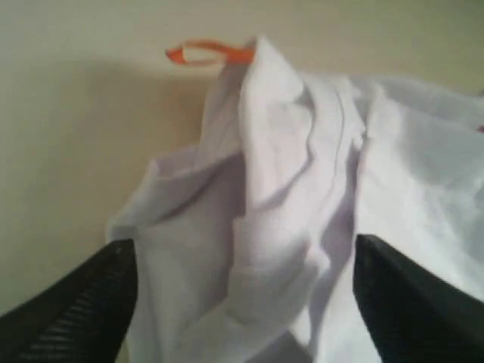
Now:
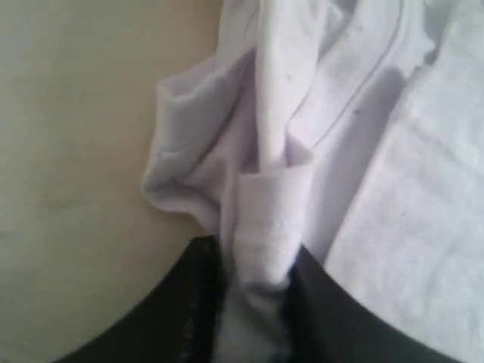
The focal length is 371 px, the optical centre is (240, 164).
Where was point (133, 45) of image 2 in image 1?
[128, 152]
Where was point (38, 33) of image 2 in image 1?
[58, 152]
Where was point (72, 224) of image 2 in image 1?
hidden
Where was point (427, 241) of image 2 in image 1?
hidden
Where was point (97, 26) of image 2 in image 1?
[101, 141]
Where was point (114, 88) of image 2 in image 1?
[116, 186]
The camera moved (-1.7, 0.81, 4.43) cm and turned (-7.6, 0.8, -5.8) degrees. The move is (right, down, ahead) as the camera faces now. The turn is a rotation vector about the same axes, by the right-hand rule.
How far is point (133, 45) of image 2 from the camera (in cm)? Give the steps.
Same point in image 1: (128, 152)
Lens distortion: small
Corrected for the turn = (128, 152) rotated by (7.6, -0.8, 5.8) degrees = (125, 90)
Shift in y = 90 − 45 = 45 px
Pixels from centre = 90 − 164 = -74 px
Depth = (focal length × move down − pixels from centre × move ahead) ÷ shift = (371 × 0.81 − (-74) × 4.43) ÷ 45 = (300.51 − (-327.82)) ÷ 45 = 628.33 ÷ 45 = 14.0 cm
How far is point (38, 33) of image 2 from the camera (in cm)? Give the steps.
Same point in image 1: (58, 152)
Lens distortion: small
Corrected for the turn = (58, 152) rotated by (7.6, -0.8, 5.8) degrees = (53, 83)
Shift in y = 83 − 33 = 50 px
Pixels from centre = 83 − 164 = -81 px
Depth = (focal length × move down − pixels from centre × move ahead) ÷ shift = (371 × 0.81 − (-81) × 4.43) ÷ 50 = (300.51 − (-358.83)) ÷ 50 = 659.34 ÷ 50 = 13.2 cm
